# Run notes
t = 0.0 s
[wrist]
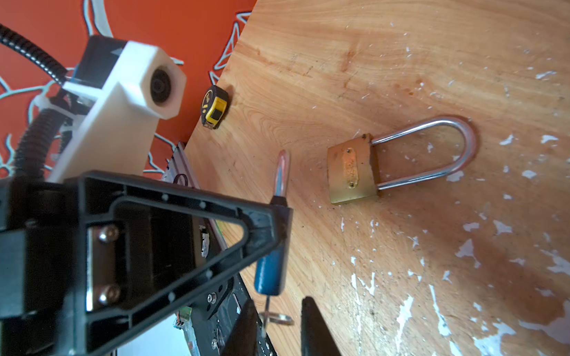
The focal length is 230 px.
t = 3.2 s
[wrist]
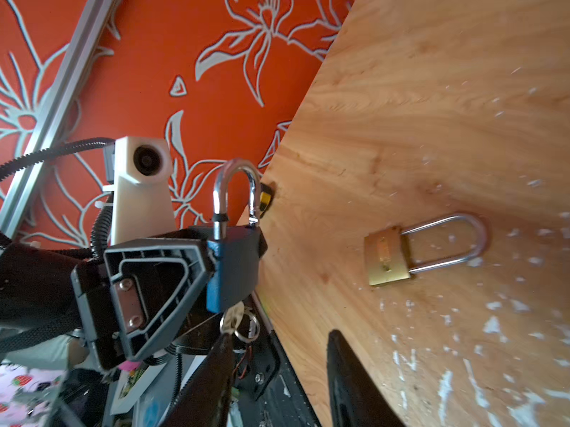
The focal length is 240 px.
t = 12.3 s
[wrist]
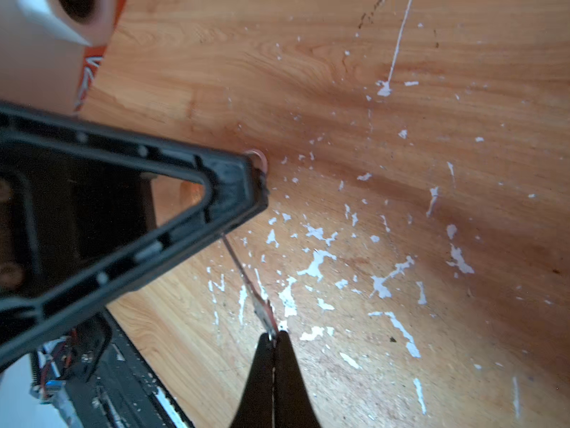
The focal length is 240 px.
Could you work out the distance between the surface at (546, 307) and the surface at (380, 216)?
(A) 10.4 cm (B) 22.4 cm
A
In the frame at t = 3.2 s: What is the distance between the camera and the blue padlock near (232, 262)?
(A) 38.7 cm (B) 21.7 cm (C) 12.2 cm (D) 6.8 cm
C
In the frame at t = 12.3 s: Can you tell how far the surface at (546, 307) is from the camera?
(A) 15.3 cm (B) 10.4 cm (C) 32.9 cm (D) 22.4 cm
A
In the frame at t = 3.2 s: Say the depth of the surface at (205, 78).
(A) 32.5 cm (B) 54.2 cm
B
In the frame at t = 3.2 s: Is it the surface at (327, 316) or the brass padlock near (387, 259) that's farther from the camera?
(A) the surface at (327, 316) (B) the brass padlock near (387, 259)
A
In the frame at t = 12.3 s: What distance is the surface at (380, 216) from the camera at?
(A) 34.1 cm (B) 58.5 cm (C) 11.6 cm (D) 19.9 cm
D
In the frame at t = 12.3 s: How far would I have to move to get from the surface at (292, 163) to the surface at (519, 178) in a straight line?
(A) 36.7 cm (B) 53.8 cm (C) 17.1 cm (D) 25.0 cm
C
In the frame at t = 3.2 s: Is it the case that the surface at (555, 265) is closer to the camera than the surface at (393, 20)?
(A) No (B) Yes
B
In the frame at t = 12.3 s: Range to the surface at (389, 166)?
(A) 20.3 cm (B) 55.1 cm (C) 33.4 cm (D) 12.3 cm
A
